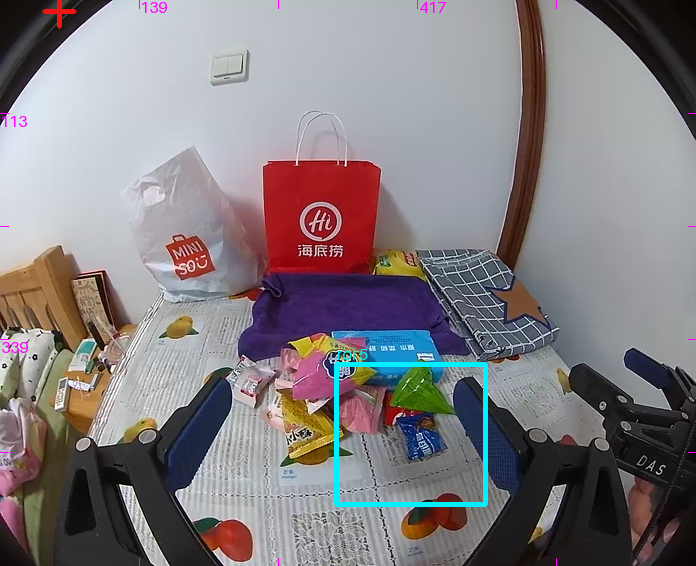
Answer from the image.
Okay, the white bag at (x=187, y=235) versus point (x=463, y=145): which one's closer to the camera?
It's the white bag at (x=187, y=235).
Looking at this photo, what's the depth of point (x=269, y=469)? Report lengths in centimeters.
I'd say 26.1 cm.
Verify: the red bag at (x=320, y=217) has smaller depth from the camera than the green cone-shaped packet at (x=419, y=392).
No.
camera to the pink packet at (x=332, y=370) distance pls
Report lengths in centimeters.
Depth: 27.8 cm.
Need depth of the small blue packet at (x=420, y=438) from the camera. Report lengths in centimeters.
The depth is 28.7 cm.
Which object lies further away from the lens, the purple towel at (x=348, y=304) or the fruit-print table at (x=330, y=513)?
The purple towel is more distant.
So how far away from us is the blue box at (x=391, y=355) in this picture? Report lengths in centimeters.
Roughly 35.9 cm from the viewpoint.
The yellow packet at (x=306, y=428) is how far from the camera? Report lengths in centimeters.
I'd estimate 27.9 cm.
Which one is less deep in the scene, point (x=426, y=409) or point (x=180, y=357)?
Looks like point (x=426, y=409).
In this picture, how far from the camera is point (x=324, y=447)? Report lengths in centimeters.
29.4 cm, roughly.
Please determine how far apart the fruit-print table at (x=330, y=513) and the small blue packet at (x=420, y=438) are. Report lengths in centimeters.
It's about 14.1 cm.
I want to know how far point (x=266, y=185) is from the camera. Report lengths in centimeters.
Around 45.9 cm.
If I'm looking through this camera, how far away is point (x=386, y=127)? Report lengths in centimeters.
52.4 cm or so.
